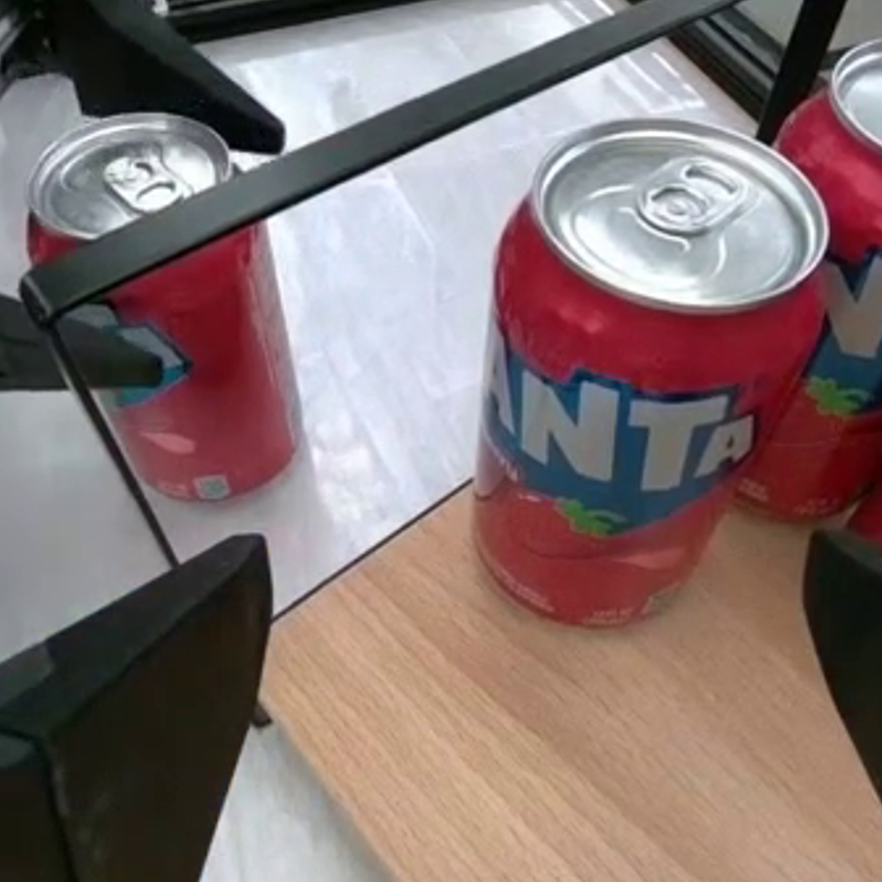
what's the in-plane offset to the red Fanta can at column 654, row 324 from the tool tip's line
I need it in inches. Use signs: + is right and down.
[1, -1]
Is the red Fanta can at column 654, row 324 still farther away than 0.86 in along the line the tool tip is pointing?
yes
